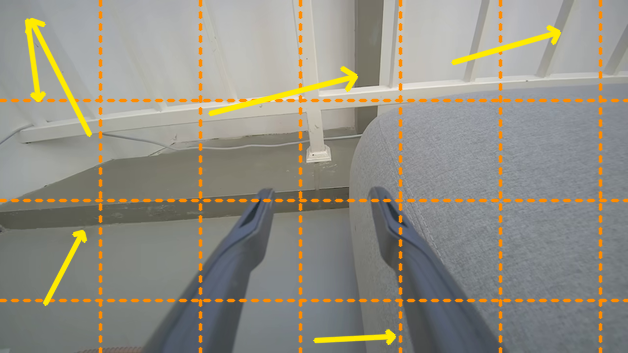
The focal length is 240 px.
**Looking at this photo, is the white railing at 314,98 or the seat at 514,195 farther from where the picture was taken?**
The white railing

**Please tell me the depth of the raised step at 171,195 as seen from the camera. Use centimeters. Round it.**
About 64 centimetres

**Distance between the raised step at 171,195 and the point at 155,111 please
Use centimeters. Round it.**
About 23 centimetres

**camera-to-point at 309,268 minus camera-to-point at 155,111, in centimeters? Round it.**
About -12 centimetres

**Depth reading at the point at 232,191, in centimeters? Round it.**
About 63 centimetres

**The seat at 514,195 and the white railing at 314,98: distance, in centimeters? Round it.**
About 50 centimetres

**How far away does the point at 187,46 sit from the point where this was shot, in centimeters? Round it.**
About 75 centimetres

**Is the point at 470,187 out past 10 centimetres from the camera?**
Yes

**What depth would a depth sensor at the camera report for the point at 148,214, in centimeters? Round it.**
About 65 centimetres

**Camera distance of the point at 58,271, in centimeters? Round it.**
About 56 centimetres

